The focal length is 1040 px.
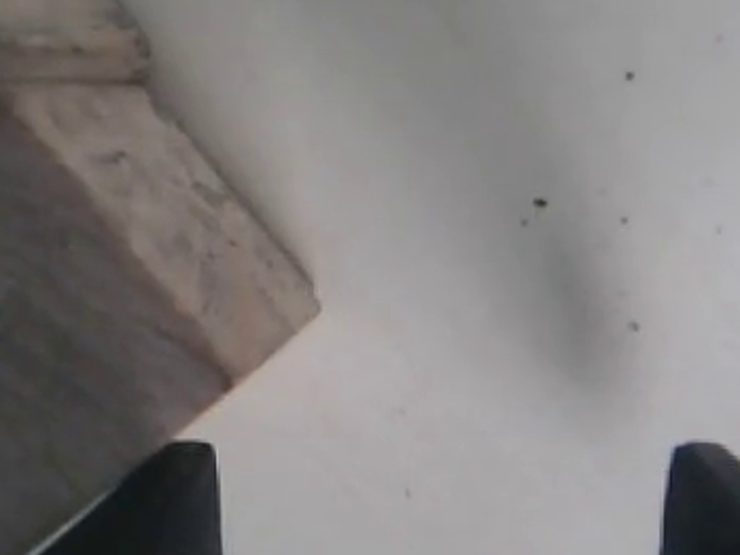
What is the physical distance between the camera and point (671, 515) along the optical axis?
11.4 cm

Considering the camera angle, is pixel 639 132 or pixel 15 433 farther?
pixel 639 132

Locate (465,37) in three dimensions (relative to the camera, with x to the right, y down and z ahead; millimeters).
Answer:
(12, -31, 134)

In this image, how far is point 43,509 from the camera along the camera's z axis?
0.10 meters

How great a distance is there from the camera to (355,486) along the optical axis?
0.486 ft

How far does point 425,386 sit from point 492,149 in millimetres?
34

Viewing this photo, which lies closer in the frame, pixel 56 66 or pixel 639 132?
pixel 56 66

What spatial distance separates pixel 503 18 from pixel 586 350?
0.05 metres

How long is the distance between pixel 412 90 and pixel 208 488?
0.06m

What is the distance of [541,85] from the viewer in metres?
0.13

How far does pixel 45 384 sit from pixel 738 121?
8.8cm

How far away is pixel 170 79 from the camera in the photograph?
141 mm

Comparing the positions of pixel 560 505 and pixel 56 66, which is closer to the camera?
pixel 56 66

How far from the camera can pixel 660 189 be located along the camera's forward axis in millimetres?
134

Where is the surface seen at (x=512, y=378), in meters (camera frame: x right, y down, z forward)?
(0.019, 0.014, 0.142)

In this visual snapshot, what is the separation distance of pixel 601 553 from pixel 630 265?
4.0 centimetres

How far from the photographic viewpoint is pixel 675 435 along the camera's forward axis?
140 mm

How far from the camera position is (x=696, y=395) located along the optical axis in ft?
0.45

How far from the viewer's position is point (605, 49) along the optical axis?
0.432ft

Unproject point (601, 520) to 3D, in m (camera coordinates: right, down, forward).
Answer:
(0.032, 0.033, 0.144)
